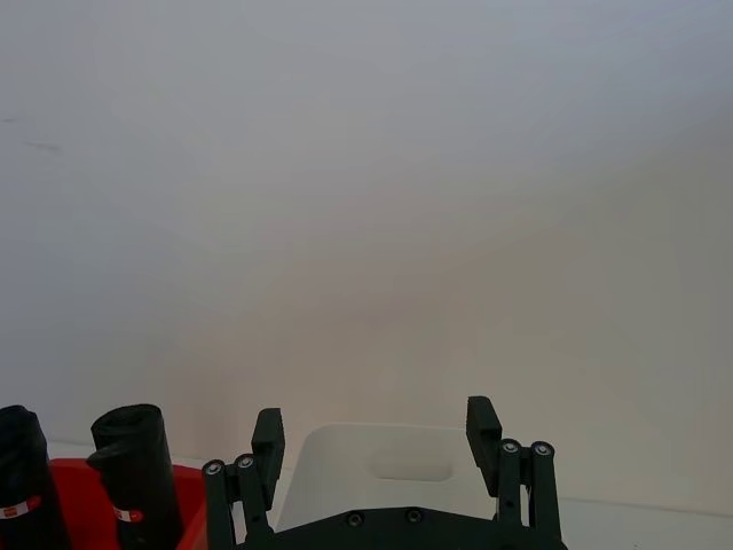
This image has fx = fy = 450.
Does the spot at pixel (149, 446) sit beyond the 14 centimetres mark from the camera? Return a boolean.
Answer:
true
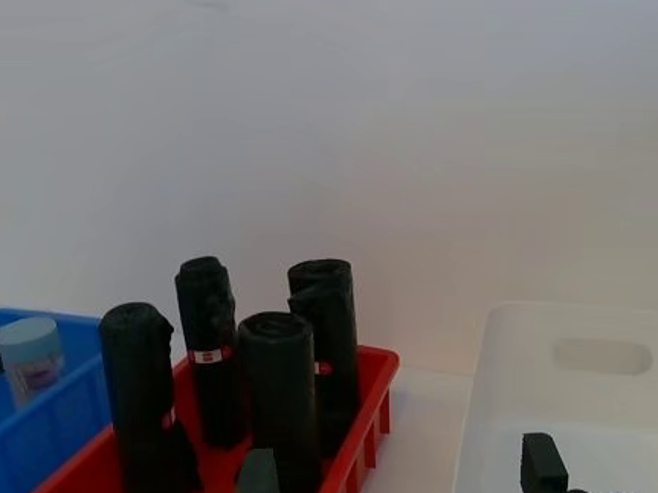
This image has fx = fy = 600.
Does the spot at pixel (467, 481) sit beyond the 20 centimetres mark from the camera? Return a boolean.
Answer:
true
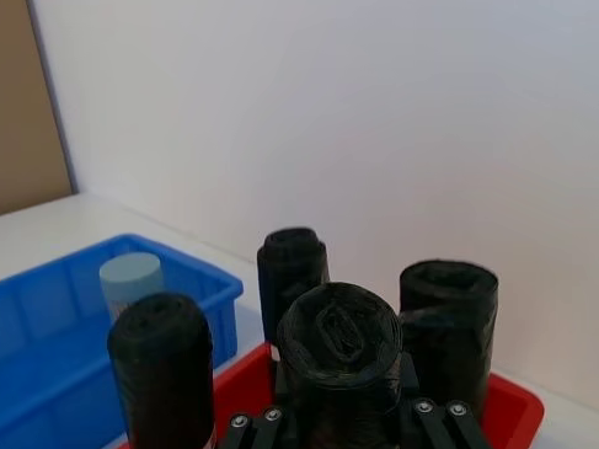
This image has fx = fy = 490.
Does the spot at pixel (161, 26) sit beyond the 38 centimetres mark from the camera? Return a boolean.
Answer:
true
